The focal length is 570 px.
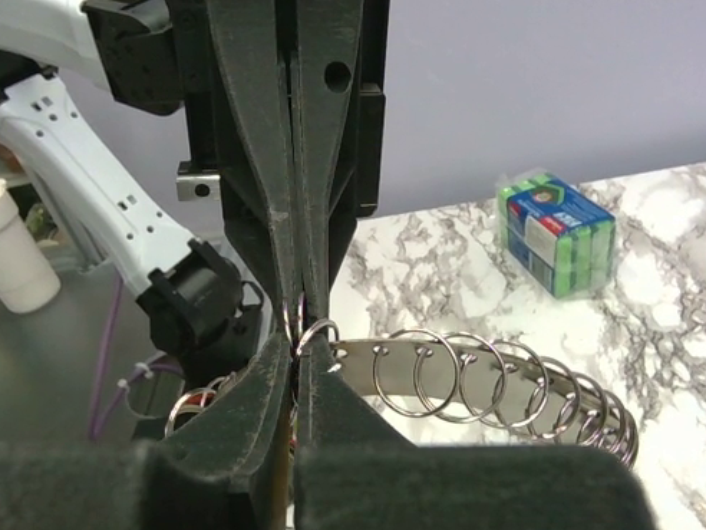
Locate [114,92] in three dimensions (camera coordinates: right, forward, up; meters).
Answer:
(-0.140, 0.324, 0.101)

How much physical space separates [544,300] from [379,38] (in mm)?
436

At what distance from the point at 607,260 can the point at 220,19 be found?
0.498m

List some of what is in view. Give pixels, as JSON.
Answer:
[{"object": "keyring", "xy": [490, 377]}]

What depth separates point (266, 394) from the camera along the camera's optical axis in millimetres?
99

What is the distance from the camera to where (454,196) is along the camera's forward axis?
78.5 cm

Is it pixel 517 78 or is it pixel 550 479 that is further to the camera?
pixel 517 78

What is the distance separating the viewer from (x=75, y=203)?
47.2 cm

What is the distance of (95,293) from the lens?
748 mm

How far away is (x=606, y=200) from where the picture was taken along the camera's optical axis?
0.695 meters

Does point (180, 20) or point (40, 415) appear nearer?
point (180, 20)

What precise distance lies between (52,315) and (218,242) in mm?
242

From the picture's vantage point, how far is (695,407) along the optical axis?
45.5 cm

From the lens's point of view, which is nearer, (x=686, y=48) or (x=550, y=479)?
(x=550, y=479)

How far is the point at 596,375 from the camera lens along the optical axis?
0.496 m

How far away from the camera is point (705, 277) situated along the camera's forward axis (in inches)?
22.20

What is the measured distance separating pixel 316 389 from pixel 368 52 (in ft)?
0.464

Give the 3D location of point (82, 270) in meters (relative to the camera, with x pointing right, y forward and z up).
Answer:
(-0.397, 0.803, -0.008)
